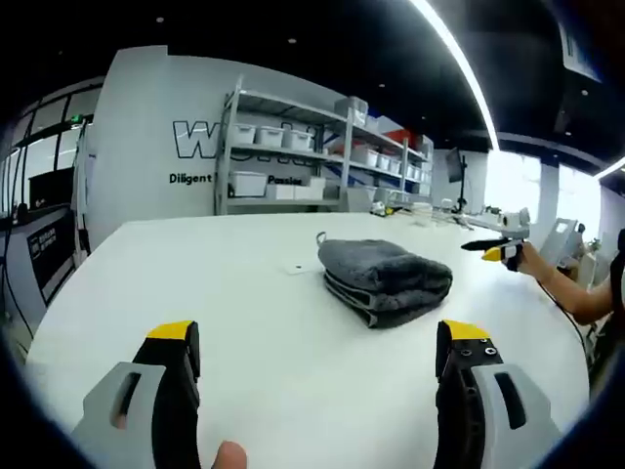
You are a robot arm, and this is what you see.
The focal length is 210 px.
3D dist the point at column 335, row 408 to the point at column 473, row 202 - 6.2 metres.
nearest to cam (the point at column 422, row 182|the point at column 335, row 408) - The point at column 335, row 408.
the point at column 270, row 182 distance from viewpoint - 2.7 metres.
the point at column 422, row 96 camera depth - 2.7 metres.
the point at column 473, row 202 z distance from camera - 4.4 metres.
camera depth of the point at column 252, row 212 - 2.6 metres.
